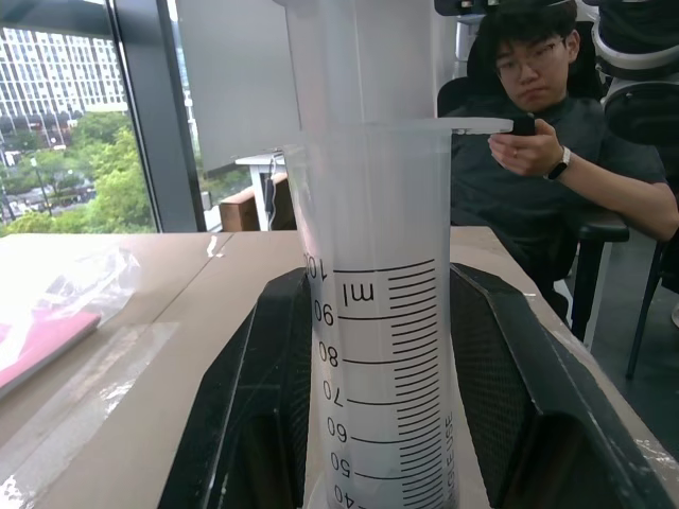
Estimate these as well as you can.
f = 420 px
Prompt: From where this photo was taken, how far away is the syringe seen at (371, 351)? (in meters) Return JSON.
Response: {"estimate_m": 0.089}

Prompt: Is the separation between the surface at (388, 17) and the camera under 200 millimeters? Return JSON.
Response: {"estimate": true}

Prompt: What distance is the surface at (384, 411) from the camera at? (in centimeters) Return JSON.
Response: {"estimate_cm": 9.3}

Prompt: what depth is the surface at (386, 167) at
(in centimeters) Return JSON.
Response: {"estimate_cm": 8.1}

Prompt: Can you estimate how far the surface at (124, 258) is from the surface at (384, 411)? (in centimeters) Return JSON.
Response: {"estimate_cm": 46.4}

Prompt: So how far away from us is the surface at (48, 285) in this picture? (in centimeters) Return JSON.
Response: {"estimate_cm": 43.9}

